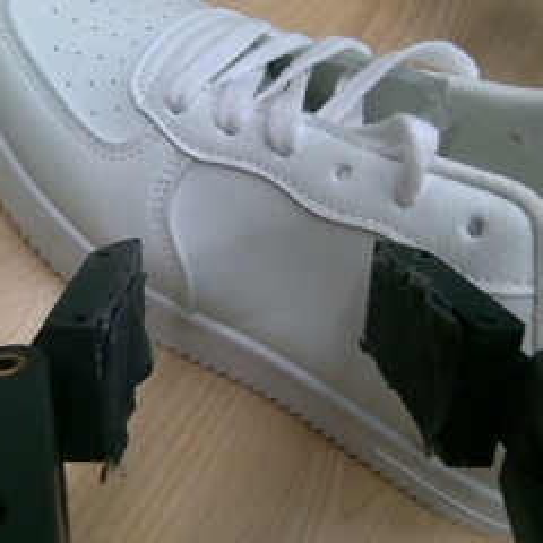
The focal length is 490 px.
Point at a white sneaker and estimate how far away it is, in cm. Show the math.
Pixel: (188, 130)
Opposite edges: (233, 376), (435, 43)
Apparent span = √((435 − 233)² + (376 − 43)²) = 389 px
True span ≈ 11.6 cm
Depth = focal length × true span / apparent span = 490 × 11.6 / 389 = 14.6 cm
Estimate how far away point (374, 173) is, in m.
0.117
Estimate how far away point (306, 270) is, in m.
0.130
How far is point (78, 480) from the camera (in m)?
0.149
